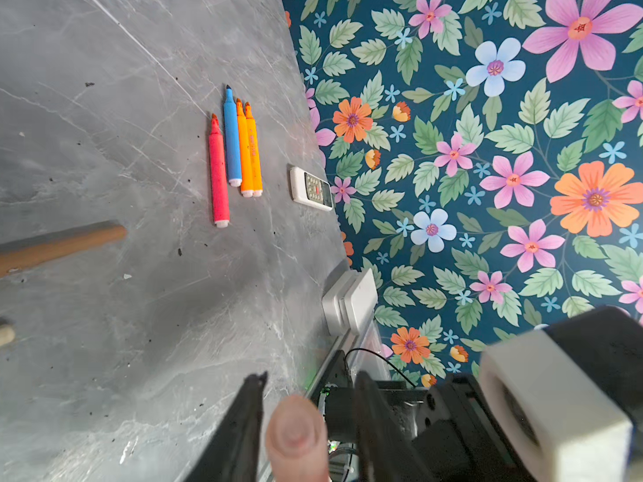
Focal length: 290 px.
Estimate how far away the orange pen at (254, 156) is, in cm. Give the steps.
True size ≈ 12.2 cm
Edges: (249, 103), (258, 196)
Size in pixels = √((258 − 249)² + (196 − 103)²) = 93 px
Depth = focal length × true size ÷ size in pixels = 290 × 12.2 ÷ 93 = 38.0 cm
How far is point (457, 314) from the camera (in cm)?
63.6
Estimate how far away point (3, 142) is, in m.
0.18
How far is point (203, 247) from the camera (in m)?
0.30
